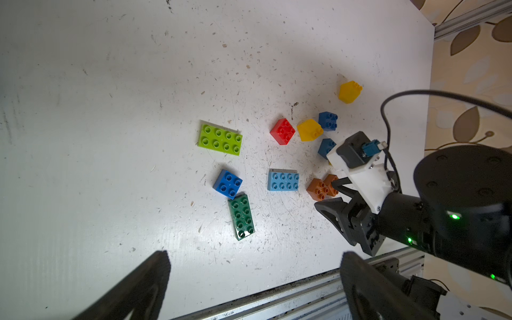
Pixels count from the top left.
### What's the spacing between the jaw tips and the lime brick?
19.4 cm

